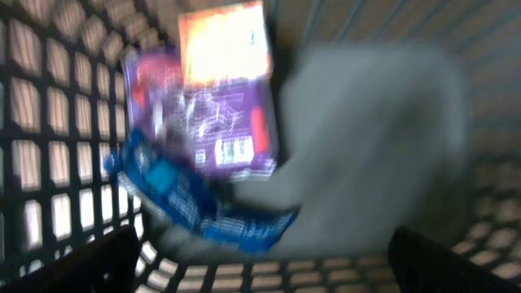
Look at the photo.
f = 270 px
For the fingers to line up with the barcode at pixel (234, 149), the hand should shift 0.026 m to the left.
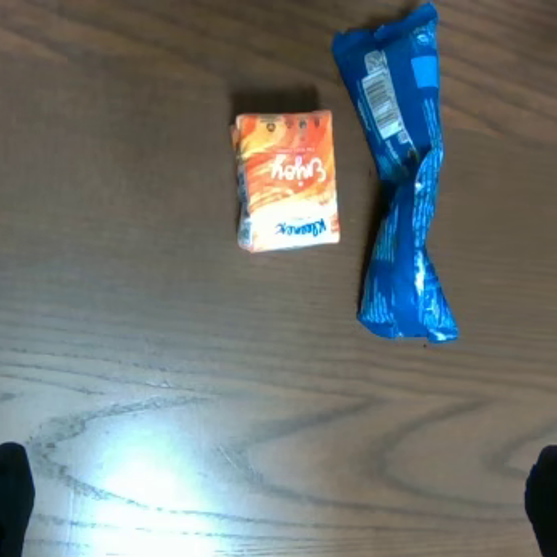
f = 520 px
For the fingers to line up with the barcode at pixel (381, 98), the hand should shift 0.059 m to the right.
